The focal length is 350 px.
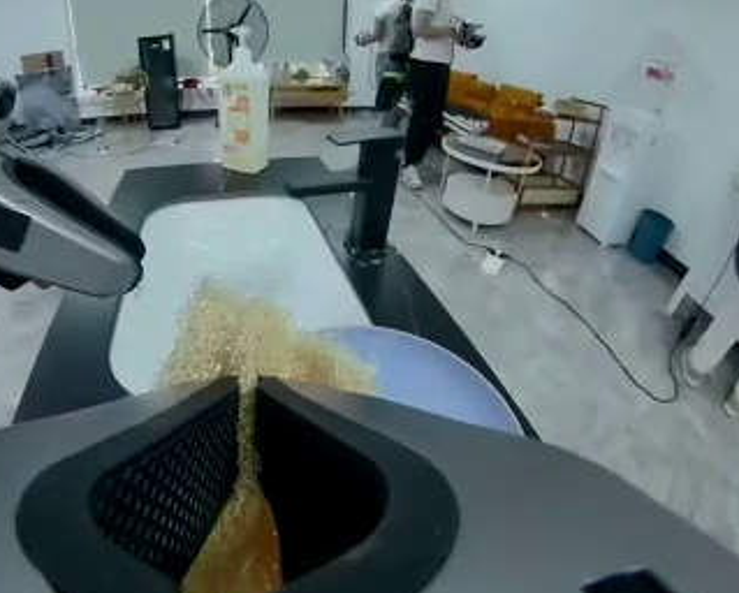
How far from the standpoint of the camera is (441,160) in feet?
9.932

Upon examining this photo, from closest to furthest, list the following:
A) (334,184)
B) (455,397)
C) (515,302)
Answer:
(455,397)
(334,184)
(515,302)

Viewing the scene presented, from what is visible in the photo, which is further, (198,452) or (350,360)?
(350,360)

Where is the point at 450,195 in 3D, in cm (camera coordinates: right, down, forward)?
(54.2, -62.8, 227.4)

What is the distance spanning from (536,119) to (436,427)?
2.969 m

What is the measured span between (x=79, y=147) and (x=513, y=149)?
146.08 inches

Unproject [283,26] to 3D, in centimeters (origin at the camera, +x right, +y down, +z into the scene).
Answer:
(-80.5, -300.7, 311.3)

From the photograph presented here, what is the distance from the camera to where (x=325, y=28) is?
3.315m

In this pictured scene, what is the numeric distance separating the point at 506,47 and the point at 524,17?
34.1 centimetres

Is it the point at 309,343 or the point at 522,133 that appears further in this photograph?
the point at 522,133

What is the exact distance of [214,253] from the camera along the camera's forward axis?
591mm

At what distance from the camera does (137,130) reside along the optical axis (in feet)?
9.205

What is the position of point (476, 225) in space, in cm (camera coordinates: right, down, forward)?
(67.4, -41.7, 222.8)

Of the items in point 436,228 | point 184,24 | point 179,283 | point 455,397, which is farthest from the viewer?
point 184,24

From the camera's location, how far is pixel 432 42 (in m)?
1.993

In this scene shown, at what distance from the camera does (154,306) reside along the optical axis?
17.78 inches

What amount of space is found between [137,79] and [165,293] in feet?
12.022

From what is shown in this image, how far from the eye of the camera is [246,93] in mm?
563

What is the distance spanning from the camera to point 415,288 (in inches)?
18.68

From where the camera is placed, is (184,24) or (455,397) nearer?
(455,397)

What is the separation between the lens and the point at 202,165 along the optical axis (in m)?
0.677

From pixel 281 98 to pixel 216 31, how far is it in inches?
43.39

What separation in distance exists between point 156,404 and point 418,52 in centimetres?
258.7
